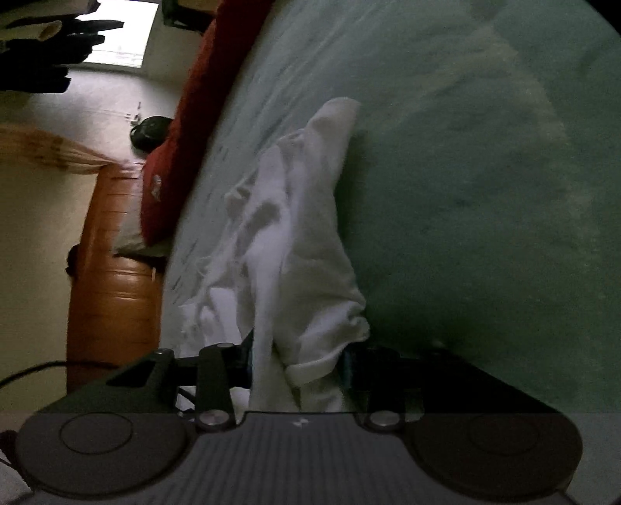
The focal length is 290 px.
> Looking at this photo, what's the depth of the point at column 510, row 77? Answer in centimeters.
about 6.3 cm
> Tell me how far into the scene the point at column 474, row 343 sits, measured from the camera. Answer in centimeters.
about 7.9 cm
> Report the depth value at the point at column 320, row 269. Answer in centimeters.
about 12.0 cm
